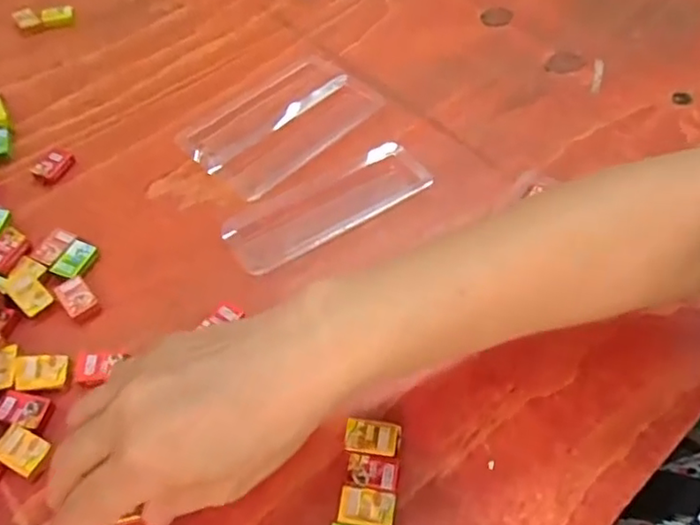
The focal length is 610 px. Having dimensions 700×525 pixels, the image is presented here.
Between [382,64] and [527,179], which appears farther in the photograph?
[382,64]

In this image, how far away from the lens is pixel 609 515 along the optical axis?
28.8 centimetres

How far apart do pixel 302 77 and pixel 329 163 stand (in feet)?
0.32

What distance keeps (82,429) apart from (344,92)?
30.0cm

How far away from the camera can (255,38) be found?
0.51 meters

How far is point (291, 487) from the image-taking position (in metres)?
0.30

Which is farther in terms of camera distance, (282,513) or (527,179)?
(527,179)

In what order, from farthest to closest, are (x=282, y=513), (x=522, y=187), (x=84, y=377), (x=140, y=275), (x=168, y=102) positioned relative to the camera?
(x=168, y=102)
(x=522, y=187)
(x=140, y=275)
(x=84, y=377)
(x=282, y=513)

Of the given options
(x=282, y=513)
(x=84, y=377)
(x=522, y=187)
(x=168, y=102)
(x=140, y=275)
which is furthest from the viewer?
(x=168, y=102)

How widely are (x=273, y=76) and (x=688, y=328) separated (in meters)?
0.34

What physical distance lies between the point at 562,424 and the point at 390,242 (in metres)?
0.15

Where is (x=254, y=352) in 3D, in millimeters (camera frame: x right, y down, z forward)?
(-38, 35, 240)

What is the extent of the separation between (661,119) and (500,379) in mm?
257

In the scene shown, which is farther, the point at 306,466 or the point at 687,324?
the point at 687,324

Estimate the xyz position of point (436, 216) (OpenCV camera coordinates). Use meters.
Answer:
(0.056, -0.030, 0.397)

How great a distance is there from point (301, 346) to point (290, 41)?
0.34 metres

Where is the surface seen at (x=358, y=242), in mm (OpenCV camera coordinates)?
(5, -13, 384)

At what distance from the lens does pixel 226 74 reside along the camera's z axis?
47.7cm

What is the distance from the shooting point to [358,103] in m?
0.45

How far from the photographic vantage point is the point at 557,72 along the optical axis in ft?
1.59

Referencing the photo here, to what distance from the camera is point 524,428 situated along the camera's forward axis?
0.31 metres

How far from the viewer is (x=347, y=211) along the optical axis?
397 millimetres

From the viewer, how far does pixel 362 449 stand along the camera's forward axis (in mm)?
300
